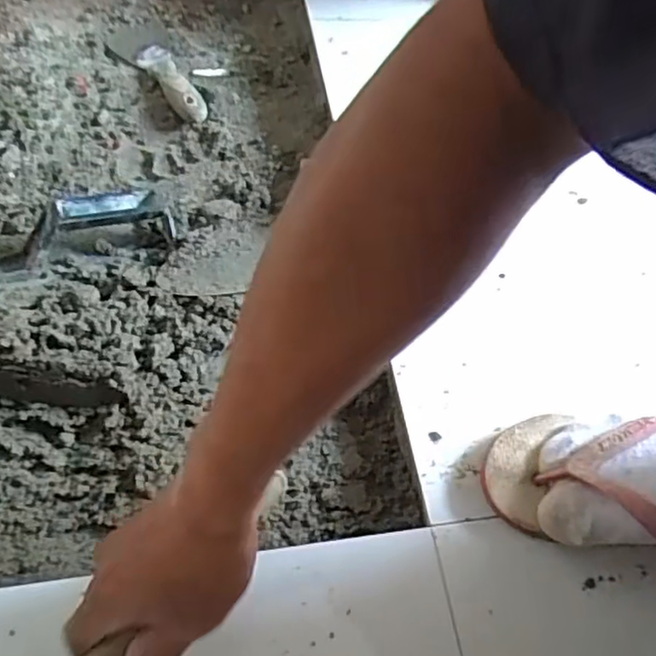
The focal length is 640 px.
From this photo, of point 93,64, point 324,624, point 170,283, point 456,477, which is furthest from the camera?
point 93,64

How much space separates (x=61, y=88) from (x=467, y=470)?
61.9 cm

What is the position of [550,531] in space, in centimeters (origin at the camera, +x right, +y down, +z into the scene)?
(15.0, 13.7, 42.7)

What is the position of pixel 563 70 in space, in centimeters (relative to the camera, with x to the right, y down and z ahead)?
(6.4, -7.0, 17.5)

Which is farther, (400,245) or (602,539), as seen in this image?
(602,539)

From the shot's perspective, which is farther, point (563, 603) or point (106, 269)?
point (106, 269)

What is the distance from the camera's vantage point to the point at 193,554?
0.965ft

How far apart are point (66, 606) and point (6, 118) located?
0.54m

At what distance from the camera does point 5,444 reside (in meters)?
0.47

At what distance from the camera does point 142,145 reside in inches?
28.07

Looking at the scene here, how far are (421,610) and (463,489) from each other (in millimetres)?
90

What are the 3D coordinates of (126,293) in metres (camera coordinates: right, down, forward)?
(-0.164, -0.027, 0.531)

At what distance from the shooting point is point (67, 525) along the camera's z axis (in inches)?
17.97

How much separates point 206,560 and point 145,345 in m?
0.24

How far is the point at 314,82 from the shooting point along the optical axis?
2.509 ft

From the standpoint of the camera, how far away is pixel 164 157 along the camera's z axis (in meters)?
0.71

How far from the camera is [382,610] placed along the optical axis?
410 millimetres

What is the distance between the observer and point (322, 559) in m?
0.42

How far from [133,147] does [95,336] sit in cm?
30.5

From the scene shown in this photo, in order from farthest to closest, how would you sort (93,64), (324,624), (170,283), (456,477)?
(93,64), (170,283), (456,477), (324,624)

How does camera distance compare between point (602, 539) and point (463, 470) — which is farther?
point (463, 470)

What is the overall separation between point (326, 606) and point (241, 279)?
0.28 meters

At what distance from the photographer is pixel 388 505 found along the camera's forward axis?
47.7 cm
